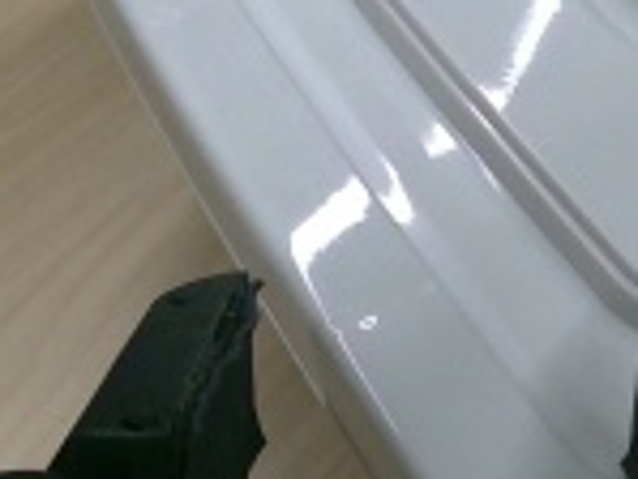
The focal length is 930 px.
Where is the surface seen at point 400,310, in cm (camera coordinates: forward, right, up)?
(9.8, 0.9, -0.8)

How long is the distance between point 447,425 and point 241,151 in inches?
1.56

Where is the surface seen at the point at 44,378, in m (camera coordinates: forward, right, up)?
(0.257, -0.075, -0.039)

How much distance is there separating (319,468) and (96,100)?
0.148 m

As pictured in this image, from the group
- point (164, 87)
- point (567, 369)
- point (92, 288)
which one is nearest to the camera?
point (567, 369)

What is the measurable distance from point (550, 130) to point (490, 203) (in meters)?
0.014

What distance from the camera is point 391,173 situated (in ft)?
0.360

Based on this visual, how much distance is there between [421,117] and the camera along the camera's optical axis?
118 millimetres

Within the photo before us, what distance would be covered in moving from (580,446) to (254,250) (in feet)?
0.134

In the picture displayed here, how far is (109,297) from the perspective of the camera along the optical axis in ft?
0.889

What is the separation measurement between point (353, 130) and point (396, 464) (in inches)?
1.66

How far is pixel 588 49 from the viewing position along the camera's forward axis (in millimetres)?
125

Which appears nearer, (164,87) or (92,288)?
(164,87)

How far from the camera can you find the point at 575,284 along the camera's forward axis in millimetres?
102

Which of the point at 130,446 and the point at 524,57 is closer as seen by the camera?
the point at 130,446

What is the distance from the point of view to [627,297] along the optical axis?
0.099 m

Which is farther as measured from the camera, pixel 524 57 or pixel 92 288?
pixel 92 288

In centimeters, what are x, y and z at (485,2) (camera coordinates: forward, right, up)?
(13.1, 2.4, 3.3)

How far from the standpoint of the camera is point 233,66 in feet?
0.389

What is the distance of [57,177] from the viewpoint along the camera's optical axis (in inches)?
11.67

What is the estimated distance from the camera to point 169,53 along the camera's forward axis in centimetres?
12.0

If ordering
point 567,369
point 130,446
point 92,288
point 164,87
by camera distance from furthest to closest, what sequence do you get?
point 92,288 → point 164,87 → point 567,369 → point 130,446
